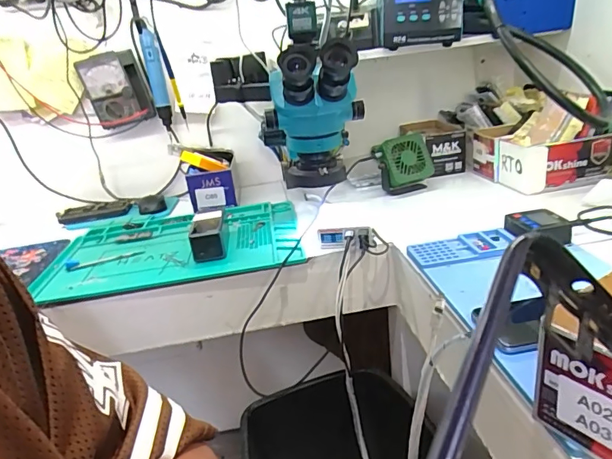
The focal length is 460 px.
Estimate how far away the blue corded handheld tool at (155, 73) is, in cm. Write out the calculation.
Edges: (143, 21), (169, 133)
True size across the view ≈ 23.8 cm
Size in pixels = sqrt((169 - 143)^2 + (133 - 21)^2) = 115 px
Depth = focal length * true size / size in pixels = 460 * 23.8 / 115 = 95.2 cm
